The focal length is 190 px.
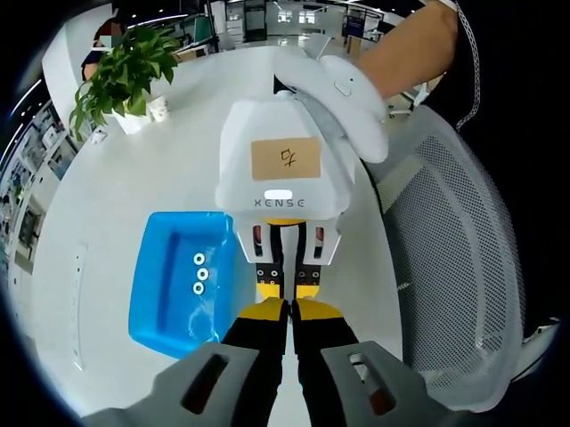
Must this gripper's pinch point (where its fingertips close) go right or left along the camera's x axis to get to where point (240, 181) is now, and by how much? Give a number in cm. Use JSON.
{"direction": "left", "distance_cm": 2.2}

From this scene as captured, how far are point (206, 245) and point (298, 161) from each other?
0.698ft

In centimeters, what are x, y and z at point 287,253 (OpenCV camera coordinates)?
(-0.2, 5.0, 23.4)

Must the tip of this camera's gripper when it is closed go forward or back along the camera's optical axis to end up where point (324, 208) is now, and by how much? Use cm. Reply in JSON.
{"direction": "back", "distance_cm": 4.5}

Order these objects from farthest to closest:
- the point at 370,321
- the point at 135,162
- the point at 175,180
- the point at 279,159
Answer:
1. the point at 135,162
2. the point at 175,180
3. the point at 370,321
4. the point at 279,159

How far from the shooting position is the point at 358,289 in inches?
8.26

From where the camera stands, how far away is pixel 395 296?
201mm

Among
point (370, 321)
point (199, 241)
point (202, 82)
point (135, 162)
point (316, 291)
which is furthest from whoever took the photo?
point (202, 82)

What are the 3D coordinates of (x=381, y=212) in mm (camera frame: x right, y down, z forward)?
(149, -3, 277)

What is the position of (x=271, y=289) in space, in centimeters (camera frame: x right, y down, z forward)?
(-1.6, 6.8, 16.1)

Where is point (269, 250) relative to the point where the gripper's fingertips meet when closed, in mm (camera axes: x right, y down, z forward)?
(-19, -29, 38)

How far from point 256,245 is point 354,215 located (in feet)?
0.549

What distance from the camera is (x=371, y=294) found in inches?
8.10

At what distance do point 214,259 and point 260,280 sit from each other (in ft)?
0.313

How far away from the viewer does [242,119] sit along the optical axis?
73mm

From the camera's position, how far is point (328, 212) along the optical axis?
0.071m

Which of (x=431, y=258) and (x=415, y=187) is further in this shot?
(x=415, y=187)

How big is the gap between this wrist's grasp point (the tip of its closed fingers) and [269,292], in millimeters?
53

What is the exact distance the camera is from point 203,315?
187 mm

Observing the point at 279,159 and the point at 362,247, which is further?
the point at 362,247

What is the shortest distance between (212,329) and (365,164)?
36.4 cm

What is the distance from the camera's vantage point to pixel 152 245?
196 mm

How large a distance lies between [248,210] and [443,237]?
0.839ft

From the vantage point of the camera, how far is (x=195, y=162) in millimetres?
319

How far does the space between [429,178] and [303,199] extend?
0.265m

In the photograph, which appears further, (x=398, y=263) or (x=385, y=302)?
(x=398, y=263)

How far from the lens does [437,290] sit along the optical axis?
0.173m
